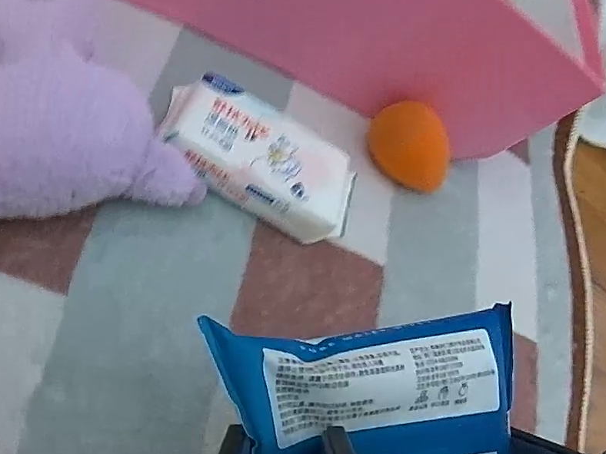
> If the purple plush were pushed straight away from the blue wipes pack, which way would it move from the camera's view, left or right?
left
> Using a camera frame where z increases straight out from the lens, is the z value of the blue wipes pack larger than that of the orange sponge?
no
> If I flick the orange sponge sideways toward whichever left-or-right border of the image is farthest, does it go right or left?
left
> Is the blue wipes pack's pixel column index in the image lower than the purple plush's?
no
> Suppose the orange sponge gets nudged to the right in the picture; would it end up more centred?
no
